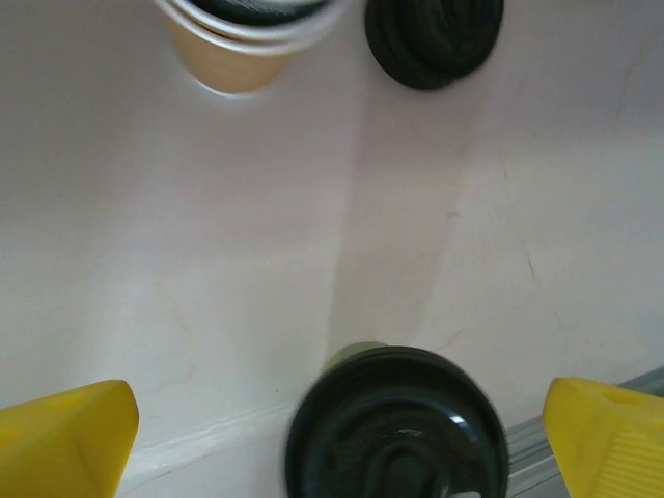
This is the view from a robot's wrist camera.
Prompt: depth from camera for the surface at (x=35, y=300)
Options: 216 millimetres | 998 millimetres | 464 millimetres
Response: 216 millimetres

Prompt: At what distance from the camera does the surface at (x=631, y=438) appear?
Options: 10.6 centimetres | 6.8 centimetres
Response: 6.8 centimetres

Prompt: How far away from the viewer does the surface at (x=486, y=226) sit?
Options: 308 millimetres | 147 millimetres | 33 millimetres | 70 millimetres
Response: 308 millimetres

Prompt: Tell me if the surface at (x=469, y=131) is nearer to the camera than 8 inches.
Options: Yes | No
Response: No

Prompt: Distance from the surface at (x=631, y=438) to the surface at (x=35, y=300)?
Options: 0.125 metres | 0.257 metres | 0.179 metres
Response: 0.257 metres

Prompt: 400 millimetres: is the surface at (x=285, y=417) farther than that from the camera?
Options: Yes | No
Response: No

